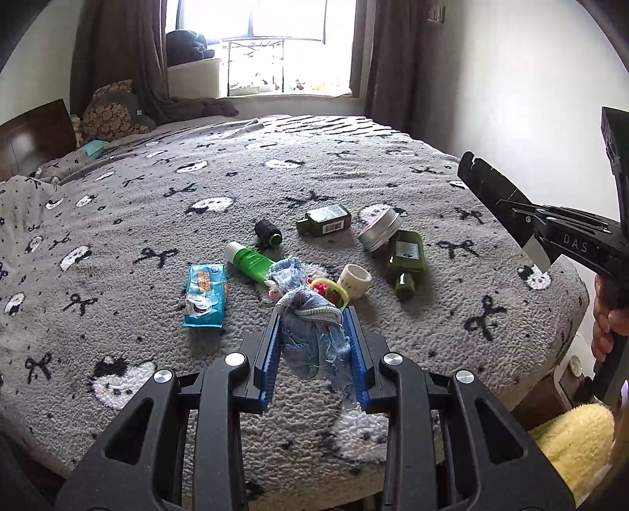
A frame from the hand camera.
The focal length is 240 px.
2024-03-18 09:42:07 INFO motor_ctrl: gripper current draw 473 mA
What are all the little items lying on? They are lying on a bed covered with a grey patterned blanket.
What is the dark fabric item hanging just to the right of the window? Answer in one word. Curtain
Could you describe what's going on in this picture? A black gripper is holding a bunched-up piece of light blue fabric over a bed, with small items such as green bottles, a blue packet and a green tube scattered nearby. Behind the bed is a bright window with dark curtains, and a second black gripper arm reaches in from the right beside someone's hand.
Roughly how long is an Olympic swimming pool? An Olympic swimming pool is 50 metres long.
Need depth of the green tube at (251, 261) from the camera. 29.2 cm
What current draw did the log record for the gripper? The log recorded a gripper current draw of 473 mA.
